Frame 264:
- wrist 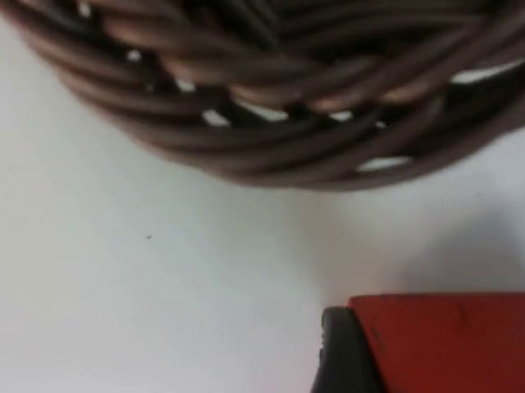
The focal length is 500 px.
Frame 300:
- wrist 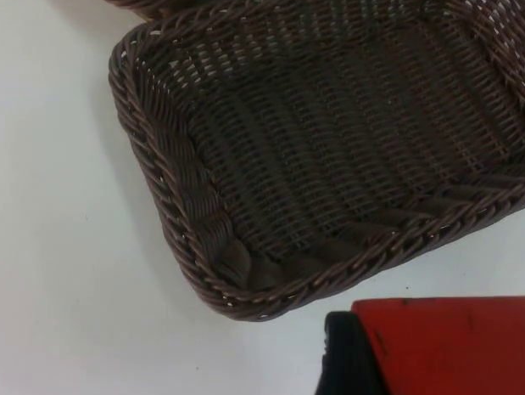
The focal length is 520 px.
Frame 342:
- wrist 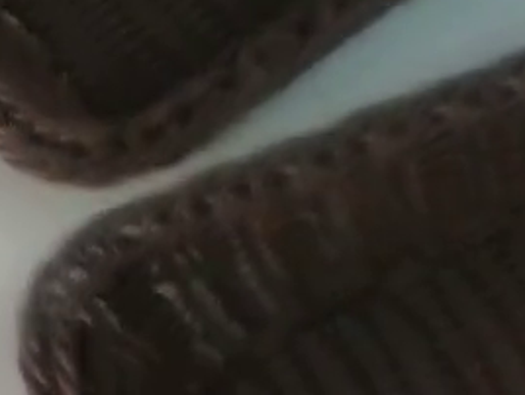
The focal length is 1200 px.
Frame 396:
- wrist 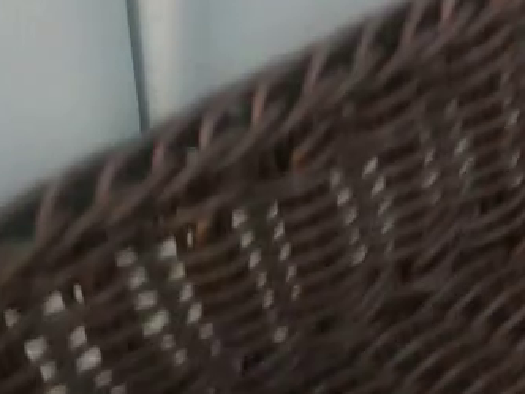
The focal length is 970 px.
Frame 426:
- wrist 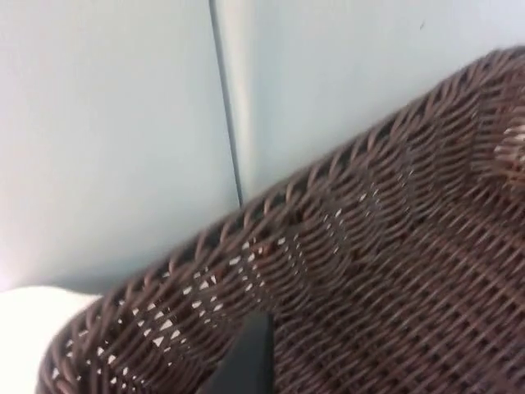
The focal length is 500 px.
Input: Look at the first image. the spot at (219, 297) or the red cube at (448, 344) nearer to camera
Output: The red cube at (448, 344)
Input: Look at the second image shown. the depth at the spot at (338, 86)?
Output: 0.373 m
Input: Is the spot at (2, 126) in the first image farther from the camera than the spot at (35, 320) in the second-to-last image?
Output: No
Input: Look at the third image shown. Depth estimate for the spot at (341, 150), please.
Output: 0.325 m
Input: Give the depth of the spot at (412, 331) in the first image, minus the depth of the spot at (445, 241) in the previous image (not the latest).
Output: -0.113 m
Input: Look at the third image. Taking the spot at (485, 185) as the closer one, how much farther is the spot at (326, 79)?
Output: 0.053 m
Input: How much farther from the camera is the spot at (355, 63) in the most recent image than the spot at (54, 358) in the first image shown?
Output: 0.129 m
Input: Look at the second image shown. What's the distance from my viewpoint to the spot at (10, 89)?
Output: 0.375 m
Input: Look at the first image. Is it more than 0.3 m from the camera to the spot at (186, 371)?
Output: No
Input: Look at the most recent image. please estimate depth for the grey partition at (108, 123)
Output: 0.217 m
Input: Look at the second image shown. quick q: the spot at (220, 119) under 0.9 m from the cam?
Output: Yes
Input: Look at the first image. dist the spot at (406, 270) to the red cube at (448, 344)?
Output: 0.028 m
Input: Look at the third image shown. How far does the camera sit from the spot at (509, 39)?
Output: 0.410 m
